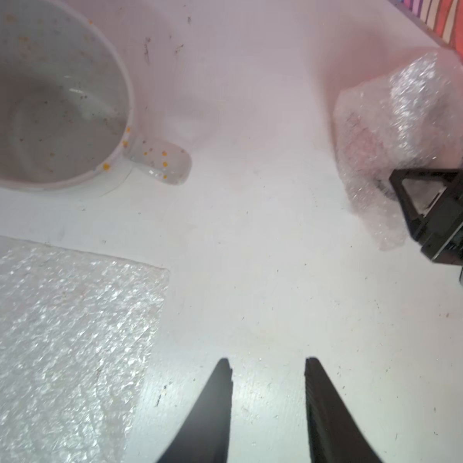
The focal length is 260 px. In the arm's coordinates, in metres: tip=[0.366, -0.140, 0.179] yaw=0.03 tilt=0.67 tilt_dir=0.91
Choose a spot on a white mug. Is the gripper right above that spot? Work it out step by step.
White mug: at (16, 100)
Spot straight below the gripper: (187, 291)
Error right in the picture ≈ -0.120 m
Error up in the picture ≈ 0.139 m
Picture right, in the arm's axes = (cos(yaw), sin(yaw)) = (cos(0.03), sin(0.03)) = (1.000, 0.030)
Picture up, in the arm's axes = (-sin(yaw), cos(yaw)) = (-0.030, 1.000)
Move = error right × picture right + error up × picture up = -0.120 × (1.000, 0.030) + 0.139 × (-0.030, 1.000) = (-0.124, 0.135) m
Target = tip + move = (0.366, -0.140) + (-0.124, 0.135) = (0.242, -0.005) m
Distance to move = √((-0.124)² + 0.135²) = 0.183 m
Lined up (within 0.02 m)? 0.183 ≥ 0.02, so no
